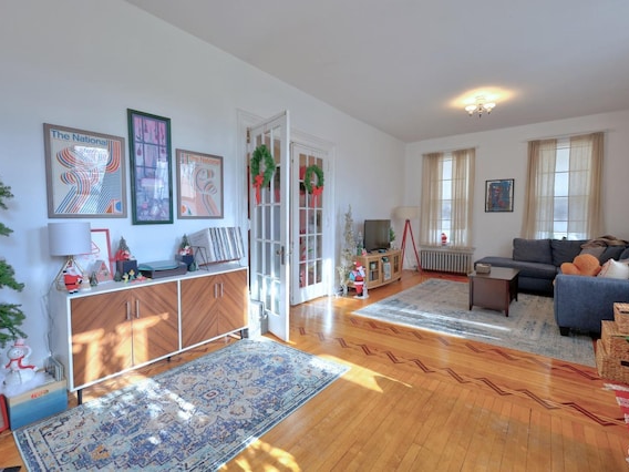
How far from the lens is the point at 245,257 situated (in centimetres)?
366

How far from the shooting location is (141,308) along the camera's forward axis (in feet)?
7.90

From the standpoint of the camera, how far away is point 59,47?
89.8 inches

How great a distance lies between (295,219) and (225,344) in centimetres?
194

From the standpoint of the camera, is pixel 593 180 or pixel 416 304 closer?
pixel 416 304

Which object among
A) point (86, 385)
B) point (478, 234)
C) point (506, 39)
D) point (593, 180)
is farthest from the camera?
point (478, 234)

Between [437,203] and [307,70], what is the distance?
463 centimetres

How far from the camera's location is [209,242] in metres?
3.00

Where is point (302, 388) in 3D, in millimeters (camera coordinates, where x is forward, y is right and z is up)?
(2318, -88, -1149)

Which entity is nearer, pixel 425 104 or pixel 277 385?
pixel 277 385

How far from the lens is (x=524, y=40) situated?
3.08m

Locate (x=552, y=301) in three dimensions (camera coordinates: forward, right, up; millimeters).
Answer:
(4684, 3617, -1006)

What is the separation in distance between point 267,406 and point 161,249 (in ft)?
5.69

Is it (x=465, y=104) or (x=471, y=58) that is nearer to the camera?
(x=471, y=58)

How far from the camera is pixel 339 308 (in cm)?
437

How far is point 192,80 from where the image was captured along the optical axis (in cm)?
310

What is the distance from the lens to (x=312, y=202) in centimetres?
470

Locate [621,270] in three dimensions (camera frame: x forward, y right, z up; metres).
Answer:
(3.24, 3.23, -0.37)

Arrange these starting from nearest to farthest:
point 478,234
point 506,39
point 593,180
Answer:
point 506,39 < point 593,180 < point 478,234

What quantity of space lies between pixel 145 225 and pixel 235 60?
2120 mm

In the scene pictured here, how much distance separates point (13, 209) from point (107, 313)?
0.95 meters

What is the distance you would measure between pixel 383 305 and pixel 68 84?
13.8ft

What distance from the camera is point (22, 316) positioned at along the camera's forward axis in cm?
199
